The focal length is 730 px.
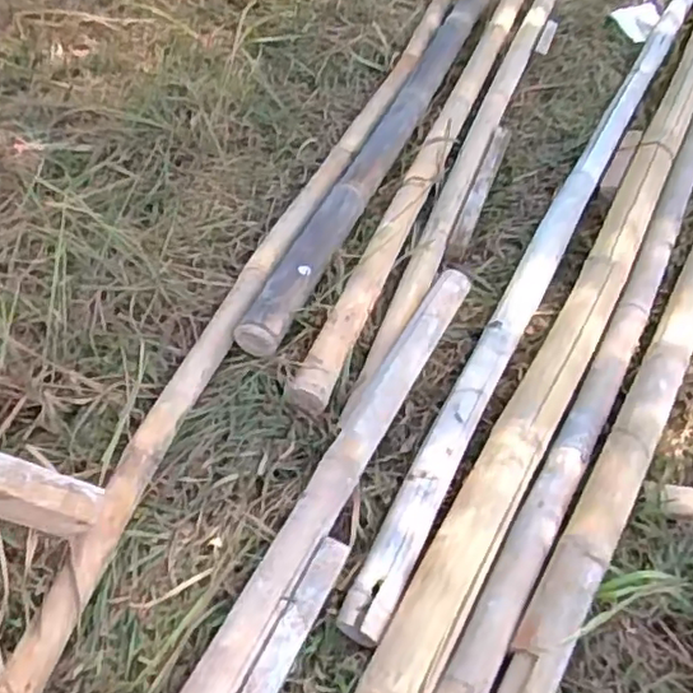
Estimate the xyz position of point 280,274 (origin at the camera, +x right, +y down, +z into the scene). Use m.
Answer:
(-0.119, -0.131, 1.314)

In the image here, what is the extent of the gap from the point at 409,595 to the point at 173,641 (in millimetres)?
310

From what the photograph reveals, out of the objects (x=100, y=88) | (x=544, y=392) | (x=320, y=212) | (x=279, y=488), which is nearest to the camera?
(x=279, y=488)

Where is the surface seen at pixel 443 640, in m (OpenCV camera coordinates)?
(0.124, 0.374, 0.925)

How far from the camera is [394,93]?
1725 millimetres

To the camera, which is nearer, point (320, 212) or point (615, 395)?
point (615, 395)

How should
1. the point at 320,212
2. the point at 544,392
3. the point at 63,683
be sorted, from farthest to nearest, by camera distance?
the point at 320,212, the point at 544,392, the point at 63,683

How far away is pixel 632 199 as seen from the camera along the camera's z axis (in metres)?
1.570

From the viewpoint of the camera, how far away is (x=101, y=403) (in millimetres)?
1119

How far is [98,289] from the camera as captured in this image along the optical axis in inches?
49.27

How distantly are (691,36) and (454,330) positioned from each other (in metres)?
1.365

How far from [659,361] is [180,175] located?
98.0 centimetres

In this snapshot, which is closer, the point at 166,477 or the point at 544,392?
the point at 166,477

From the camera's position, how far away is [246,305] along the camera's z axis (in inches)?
50.15

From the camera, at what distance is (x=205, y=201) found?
144.8 centimetres

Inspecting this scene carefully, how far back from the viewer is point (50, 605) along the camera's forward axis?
92.6 cm

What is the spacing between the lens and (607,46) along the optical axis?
81.12 inches

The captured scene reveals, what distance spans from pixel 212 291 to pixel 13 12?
106.3 cm

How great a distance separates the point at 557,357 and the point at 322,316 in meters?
0.419

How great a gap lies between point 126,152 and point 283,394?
67.9 cm

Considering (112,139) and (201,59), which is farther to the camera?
(201,59)

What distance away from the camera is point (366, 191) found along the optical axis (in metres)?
1.479

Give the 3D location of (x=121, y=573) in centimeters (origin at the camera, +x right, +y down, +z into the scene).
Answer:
(-31.0, 31.3, 99.7)
